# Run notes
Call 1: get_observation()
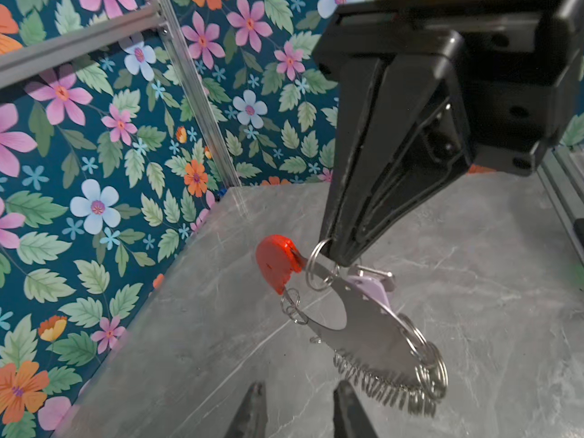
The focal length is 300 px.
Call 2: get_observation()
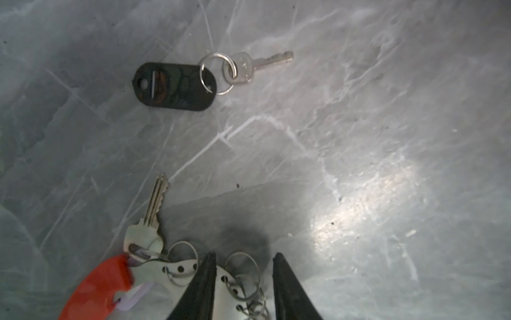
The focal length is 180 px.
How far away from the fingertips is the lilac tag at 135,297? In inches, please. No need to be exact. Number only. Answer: 3
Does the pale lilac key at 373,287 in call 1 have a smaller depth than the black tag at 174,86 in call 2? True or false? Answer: False.
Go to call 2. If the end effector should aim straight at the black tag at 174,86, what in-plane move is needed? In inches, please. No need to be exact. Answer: left: 1; up: 3
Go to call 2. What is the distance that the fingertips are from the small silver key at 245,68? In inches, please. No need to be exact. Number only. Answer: 4
